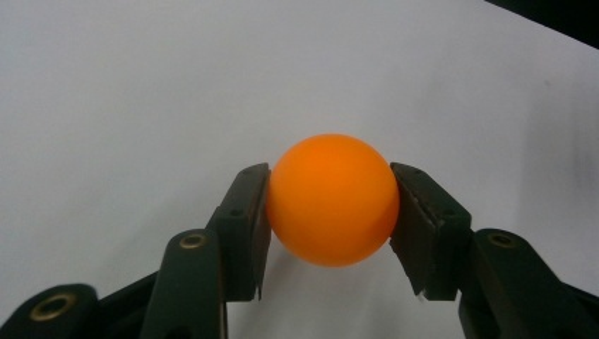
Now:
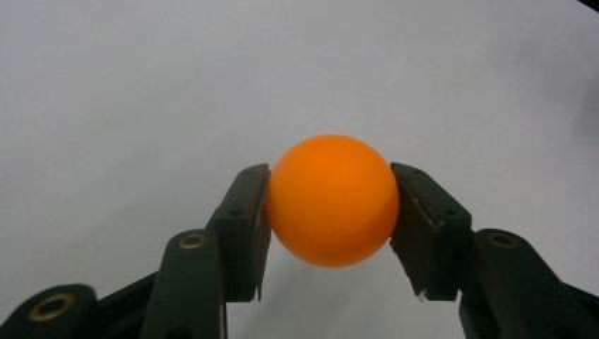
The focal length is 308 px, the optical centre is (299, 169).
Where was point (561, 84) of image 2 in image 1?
[487, 143]
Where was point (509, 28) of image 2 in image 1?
[400, 65]
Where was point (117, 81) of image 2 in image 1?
out of view
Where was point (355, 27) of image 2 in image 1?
[125, 135]
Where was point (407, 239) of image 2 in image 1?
on the gripper
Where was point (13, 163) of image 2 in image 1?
out of view
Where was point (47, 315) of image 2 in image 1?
on the gripper
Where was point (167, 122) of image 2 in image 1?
out of view
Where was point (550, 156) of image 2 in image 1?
hidden
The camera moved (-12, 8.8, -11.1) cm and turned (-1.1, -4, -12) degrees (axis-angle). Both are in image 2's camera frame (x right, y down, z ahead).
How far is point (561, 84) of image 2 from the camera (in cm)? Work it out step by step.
Same point in image 1: (487, 143)
Lens distortion: small
Without the rotation = (487, 143) rotated by (1.1, 4, 12) degrees = (520, 180)
Parallax in y = 180 − 84 = 96 px
Pixels from centre = 180 − 169 = 11 px
Depth = (focal length × move down − pixels from centre × move ahead) / parallax = (308 × 8.8 − 11 × (-11.1)) / 96 = (2710.4 − (-122.1)) / 96 = 2832.5 / 96 = 29.5 cm
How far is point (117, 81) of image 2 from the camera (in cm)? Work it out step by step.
Same point in image 1: out of view, so can't triangulate
Depth by eye ≈ 19.6 cm
